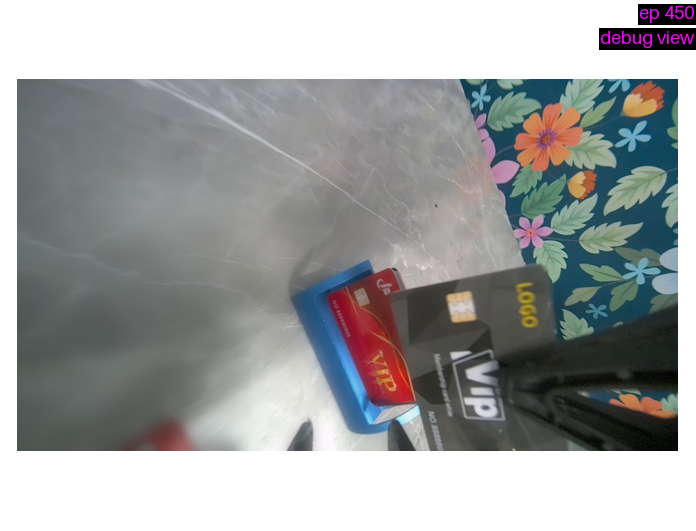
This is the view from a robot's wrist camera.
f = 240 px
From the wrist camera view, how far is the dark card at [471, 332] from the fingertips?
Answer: About 56 millimeters
